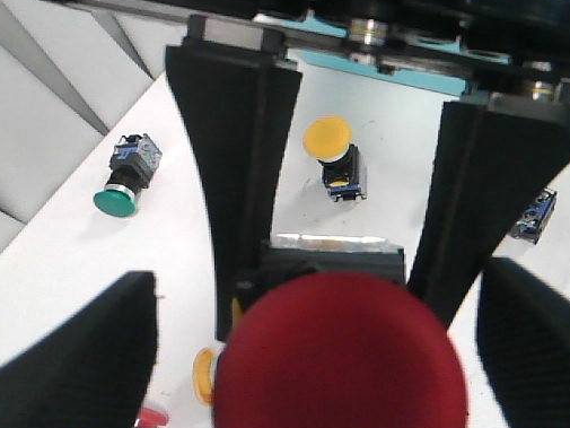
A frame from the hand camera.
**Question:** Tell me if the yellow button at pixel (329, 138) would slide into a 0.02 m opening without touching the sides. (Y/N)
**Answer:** N.

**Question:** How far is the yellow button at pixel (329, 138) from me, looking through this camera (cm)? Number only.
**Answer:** 41.1

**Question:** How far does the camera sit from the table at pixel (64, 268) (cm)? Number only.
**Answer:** 50.4

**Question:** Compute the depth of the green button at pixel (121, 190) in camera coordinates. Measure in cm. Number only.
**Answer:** 49.3

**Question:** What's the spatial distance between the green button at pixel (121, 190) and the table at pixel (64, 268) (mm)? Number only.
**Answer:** 90

